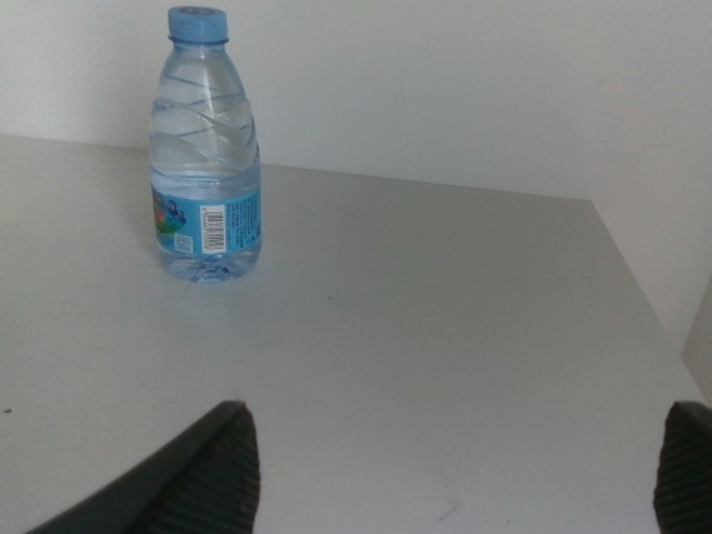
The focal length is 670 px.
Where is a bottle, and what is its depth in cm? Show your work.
Position in the image: (205, 147)
Endpoints: (150, 145), (257, 145)
Apparent size = 257 - 150 = 107 px
Actual size: about 6.3 cm
Depth = focal length * actual size / apparent size = 670 * 6.3 / 107 = 39.4 cm
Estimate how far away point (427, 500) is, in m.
0.302
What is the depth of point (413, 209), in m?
0.603
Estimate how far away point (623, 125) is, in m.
0.636
